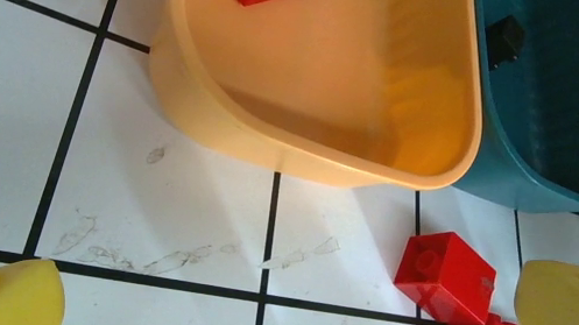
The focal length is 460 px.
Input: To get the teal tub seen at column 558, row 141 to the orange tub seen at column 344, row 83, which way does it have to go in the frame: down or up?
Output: up
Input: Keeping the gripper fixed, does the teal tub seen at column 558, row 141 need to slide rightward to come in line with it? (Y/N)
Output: N
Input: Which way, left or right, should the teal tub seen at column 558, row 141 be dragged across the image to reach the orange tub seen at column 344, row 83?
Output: left
